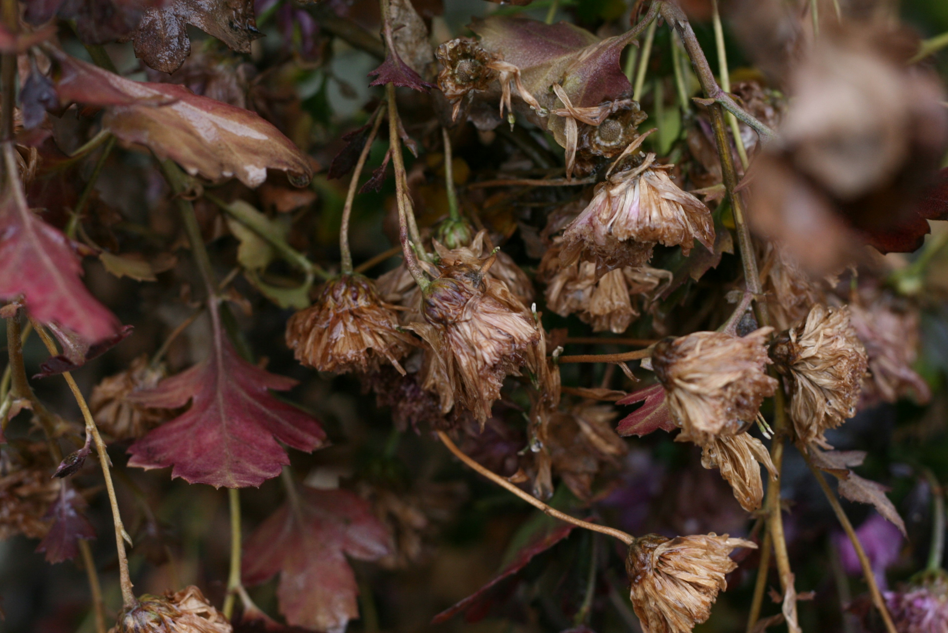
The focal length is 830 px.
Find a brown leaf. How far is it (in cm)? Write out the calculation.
Pixel: (184, 126)
Edge pixels: (61, 77), (311, 175)
Apparent span = √((311 − 61)² + (175 − 77)²) = 269 px
Physical span ≈ 5.9 cm
Distance = focal length × physical span / apparent span = 830 × 5.9 / 269 = 18.2 cm
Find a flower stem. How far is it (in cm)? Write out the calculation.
Pixel: (107, 478)
Edge pixels: (30, 318), (136, 603)
Apparent span = √((136 − 30)² + (603 − 318)²) = 304 px
Physical span ≈ 7.3 cm
Distance = focal length × physical span / apparent span = 830 × 7.3 / 304 = 19.9 cm
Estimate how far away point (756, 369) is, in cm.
16.9
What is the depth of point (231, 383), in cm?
23.9
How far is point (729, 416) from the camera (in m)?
0.17
